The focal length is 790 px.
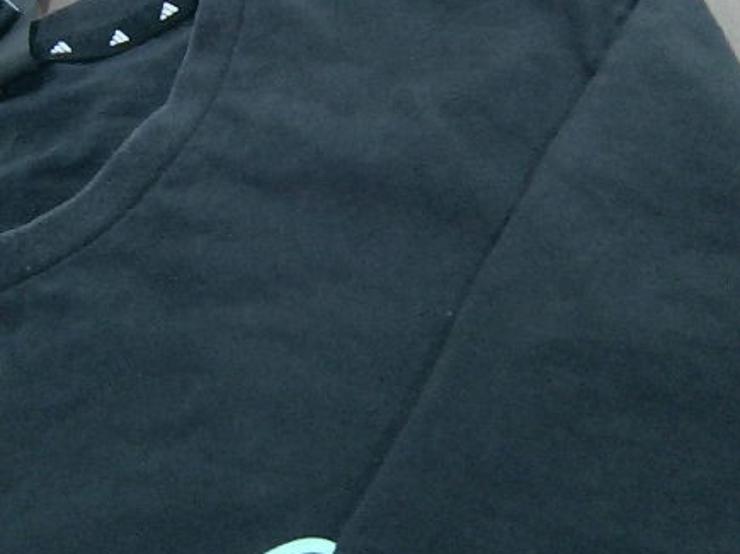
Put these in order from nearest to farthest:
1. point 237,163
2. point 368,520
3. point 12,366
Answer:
1. point 368,520
2. point 12,366
3. point 237,163

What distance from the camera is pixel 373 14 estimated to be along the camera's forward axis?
25.7 cm

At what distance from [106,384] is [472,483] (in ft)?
0.326

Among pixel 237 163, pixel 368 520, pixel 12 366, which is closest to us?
pixel 368 520

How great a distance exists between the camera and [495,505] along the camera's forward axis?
0.641 ft

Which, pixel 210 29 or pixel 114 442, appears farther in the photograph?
pixel 210 29

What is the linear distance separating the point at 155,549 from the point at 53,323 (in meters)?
0.069

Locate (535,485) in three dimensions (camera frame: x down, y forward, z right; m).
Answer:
(0.051, 0.197, 0.040)

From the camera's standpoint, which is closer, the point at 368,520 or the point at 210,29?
the point at 368,520

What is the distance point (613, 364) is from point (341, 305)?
73 mm

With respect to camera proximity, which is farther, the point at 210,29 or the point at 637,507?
the point at 210,29

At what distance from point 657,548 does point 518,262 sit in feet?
0.255

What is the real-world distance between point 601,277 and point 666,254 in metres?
0.018

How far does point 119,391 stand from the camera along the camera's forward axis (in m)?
0.211

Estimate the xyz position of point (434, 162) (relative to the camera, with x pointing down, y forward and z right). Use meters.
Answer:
(-0.034, 0.234, 0.019)

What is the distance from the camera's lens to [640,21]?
24.8 cm

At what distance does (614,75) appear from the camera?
9.49 inches

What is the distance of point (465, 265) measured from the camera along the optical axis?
0.725 ft

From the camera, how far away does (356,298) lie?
8.61 inches

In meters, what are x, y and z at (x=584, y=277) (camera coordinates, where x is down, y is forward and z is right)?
(0.000, 0.217, 0.058)

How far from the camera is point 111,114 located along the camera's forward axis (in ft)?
0.804

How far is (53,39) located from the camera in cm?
25.1
